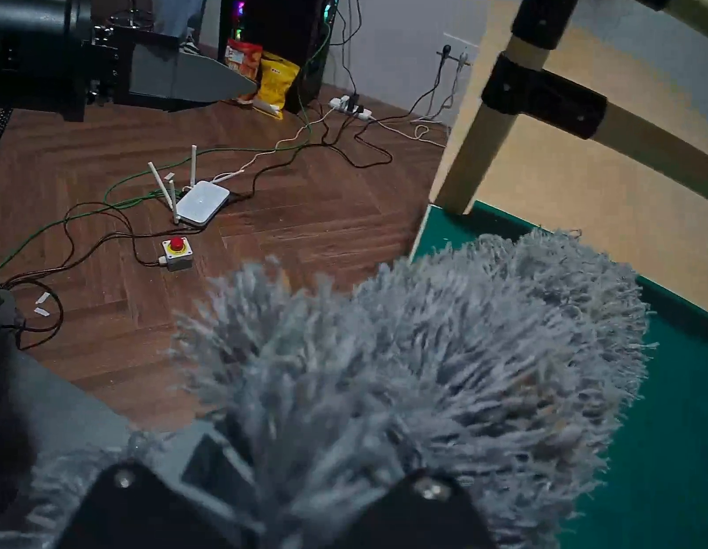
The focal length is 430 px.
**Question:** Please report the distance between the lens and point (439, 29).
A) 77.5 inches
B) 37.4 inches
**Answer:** A

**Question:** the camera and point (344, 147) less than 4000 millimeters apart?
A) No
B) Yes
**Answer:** B

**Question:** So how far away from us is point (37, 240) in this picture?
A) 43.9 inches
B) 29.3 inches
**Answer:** A

